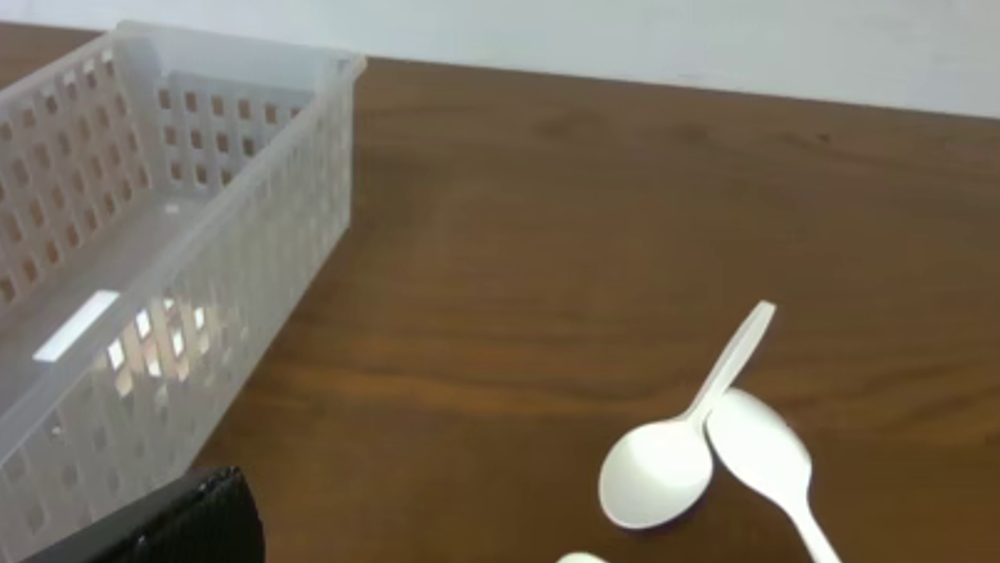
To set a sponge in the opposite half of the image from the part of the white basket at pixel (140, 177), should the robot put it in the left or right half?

Right.

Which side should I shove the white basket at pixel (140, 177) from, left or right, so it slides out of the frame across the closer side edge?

Right.

